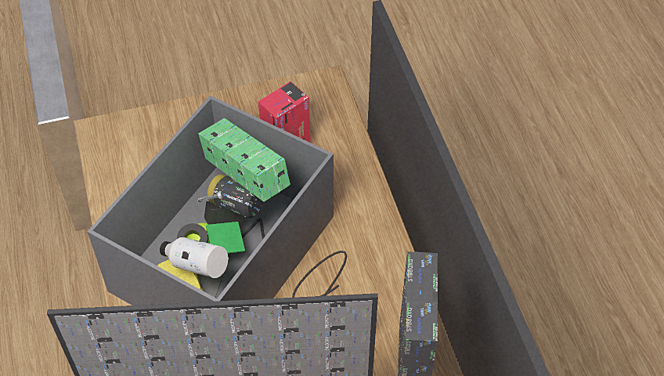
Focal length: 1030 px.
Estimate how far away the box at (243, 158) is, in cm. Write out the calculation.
True size: about 8.9 cm
Opposite edges: (231, 176), (257, 141)
Apparent size = sqrt((257 - 231)^2 + (176 - 141)^2) = 44 px
Depth = focal length * true size / apparent size = 1030 * 8.9 / 44 = 208.3 cm
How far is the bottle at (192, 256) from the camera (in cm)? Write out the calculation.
True size: about 5.9 cm
Opposite edges: (189, 270), (197, 241)
Apparent size = sqrt((197 - 189)^2 + (270 - 241)^2) = 30 px
Depth = focal length * true size / apparent size = 1030 * 5.9 / 30 = 202.6 cm
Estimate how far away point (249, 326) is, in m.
1.678
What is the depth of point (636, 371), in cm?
300.9
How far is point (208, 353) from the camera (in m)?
1.746
